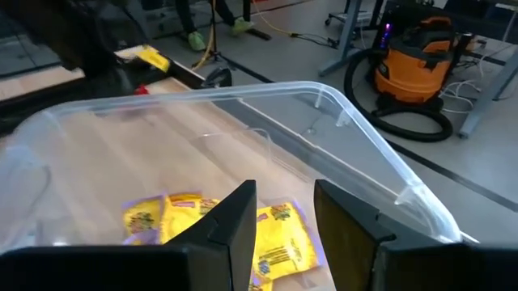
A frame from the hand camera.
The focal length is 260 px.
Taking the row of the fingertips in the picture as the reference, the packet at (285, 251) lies below it.
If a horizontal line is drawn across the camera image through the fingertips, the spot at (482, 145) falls above it.
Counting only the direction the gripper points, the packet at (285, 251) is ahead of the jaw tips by 5 inches.
